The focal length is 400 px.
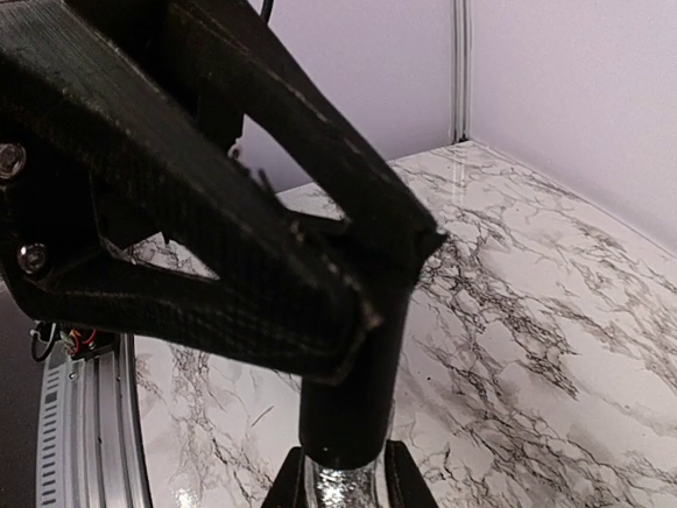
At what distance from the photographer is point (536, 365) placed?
0.354 metres

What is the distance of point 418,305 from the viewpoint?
0.441 meters

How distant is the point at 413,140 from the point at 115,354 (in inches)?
27.83

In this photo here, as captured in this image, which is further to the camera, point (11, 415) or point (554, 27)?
point (554, 27)

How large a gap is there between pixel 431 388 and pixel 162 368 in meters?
0.282

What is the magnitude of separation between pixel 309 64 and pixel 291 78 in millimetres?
675

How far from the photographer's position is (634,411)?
11.35 inches

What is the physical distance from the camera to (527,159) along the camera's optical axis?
0.722 meters

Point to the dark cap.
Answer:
[350,390]

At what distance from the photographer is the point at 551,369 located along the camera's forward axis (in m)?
0.346

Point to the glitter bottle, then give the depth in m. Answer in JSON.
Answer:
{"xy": [343, 495], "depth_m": 0.069}

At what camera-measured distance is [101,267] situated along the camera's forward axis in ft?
0.236

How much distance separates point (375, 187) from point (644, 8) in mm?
629

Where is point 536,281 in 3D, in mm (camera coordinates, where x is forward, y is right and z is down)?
(451, 242, 33)

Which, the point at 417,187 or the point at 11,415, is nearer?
the point at 11,415

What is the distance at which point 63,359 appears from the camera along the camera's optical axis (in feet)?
1.370

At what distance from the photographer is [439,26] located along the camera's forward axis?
0.729 metres

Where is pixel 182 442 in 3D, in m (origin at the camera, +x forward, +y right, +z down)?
(0.325, -0.144, 0.173)

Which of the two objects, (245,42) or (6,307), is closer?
(245,42)
